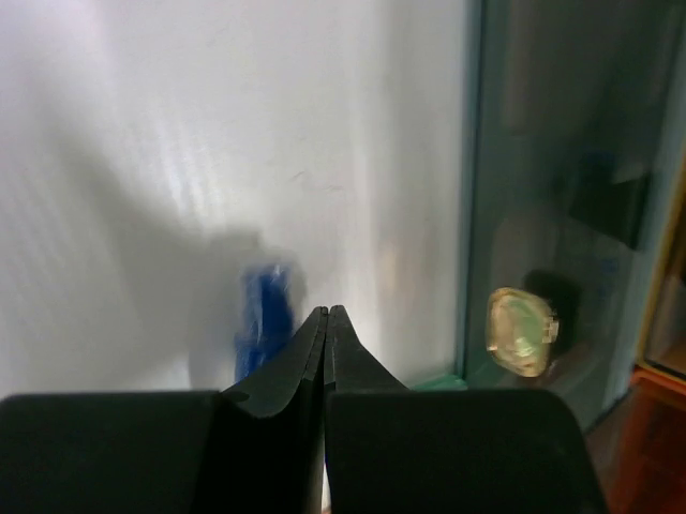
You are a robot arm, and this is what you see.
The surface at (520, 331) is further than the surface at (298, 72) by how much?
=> 4.3cm
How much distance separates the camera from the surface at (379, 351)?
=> 19.4cm
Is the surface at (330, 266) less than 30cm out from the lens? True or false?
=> True
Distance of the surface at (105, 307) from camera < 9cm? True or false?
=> False
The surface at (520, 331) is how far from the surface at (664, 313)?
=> 5.0cm
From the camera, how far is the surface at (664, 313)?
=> 14.0cm
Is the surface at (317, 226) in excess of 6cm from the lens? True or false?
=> True
